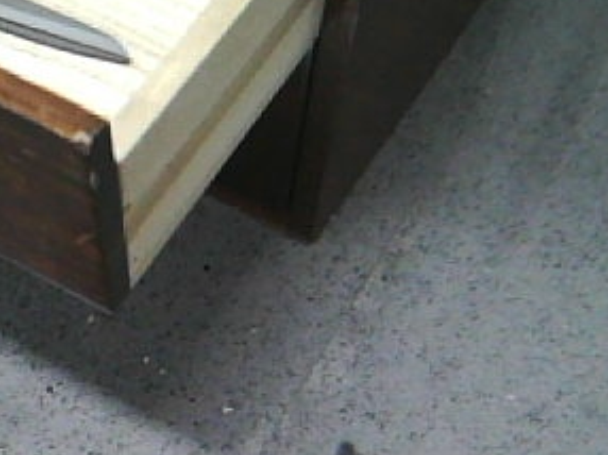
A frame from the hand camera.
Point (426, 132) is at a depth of 498mm.
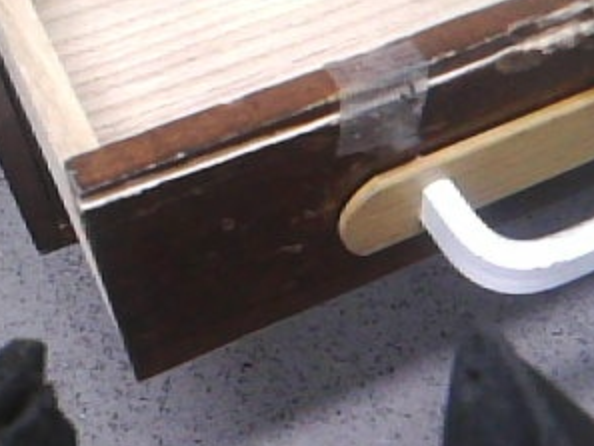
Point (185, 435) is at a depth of 354mm.
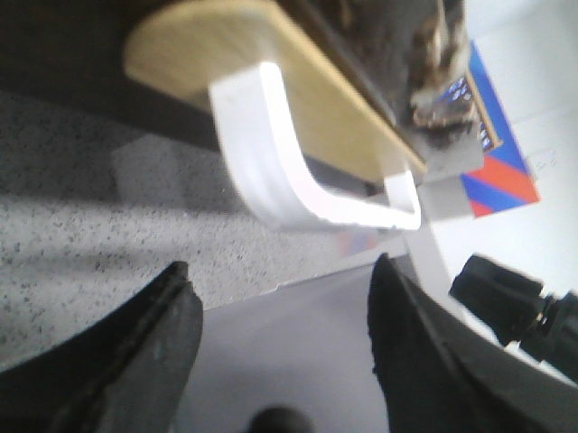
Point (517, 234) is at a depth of 1498mm.
